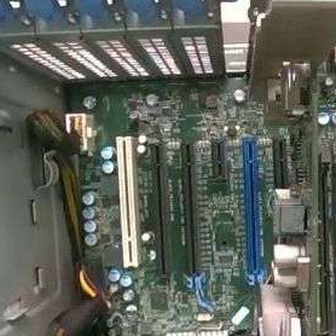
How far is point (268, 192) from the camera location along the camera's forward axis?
1.035 ft

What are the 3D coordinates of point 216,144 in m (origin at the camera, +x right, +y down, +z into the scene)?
(0.033, -0.015, 0.314)

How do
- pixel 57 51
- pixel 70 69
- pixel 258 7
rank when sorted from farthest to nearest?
pixel 70 69, pixel 57 51, pixel 258 7

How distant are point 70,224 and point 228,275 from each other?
0.111 meters

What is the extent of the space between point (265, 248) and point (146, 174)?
0.309ft

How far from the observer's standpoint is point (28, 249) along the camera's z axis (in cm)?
27.4

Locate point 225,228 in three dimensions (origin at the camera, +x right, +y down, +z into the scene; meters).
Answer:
(0.039, 0.042, 0.322)

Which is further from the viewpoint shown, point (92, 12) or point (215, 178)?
point (215, 178)

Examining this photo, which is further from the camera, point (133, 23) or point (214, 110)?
point (214, 110)

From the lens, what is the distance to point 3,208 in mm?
249

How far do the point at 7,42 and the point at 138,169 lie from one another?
0.390ft

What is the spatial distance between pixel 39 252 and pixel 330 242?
184mm

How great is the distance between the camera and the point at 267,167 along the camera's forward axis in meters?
0.317

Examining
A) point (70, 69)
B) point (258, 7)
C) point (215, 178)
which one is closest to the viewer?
point (258, 7)

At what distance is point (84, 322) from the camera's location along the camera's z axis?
272 mm

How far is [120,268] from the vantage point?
329 millimetres

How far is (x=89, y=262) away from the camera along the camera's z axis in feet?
1.042

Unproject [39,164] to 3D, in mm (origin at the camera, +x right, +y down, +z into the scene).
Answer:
(-73, -1, 295)

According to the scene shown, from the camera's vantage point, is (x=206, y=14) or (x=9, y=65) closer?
(x=206, y=14)

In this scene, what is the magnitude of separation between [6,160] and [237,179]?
143 millimetres

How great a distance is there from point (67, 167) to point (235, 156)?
0.354 feet

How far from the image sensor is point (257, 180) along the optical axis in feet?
1.037

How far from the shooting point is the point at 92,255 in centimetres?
33.2
